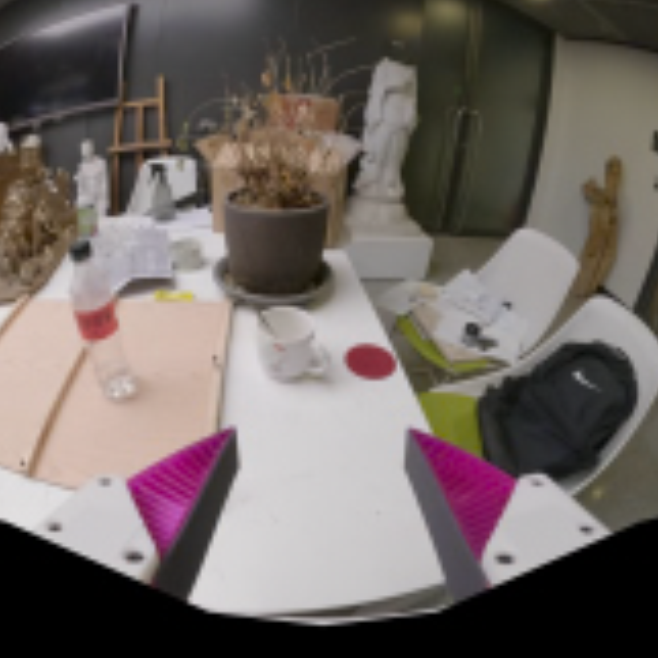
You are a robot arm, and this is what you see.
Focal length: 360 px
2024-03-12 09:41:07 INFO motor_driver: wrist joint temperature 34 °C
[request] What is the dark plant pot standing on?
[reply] A saucer on the white table
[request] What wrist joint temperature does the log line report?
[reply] The log line reports a wrist joint temperature of 34 °C.
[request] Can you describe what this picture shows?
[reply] A gripper with two magenta and grey fingers faces a white table holding a potted dried plant, a mug, a bottle and a wooden board, with chairs, a backpack and statues around it.
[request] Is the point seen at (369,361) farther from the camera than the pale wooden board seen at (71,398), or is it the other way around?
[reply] point seen at (369,361)
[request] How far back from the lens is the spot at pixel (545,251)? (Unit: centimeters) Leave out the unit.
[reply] 112.7
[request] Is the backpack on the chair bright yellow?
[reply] No, the backpack is black.
